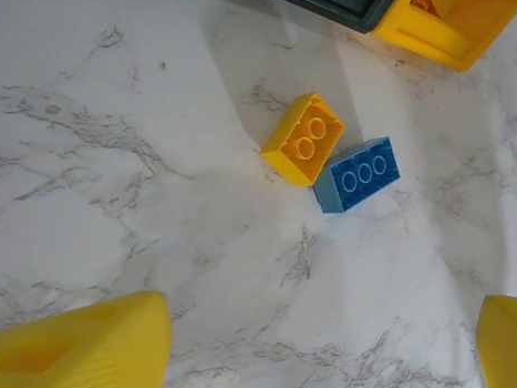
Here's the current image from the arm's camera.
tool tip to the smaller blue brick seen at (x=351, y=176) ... 19.1 centimeters
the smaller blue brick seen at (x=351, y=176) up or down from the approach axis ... down
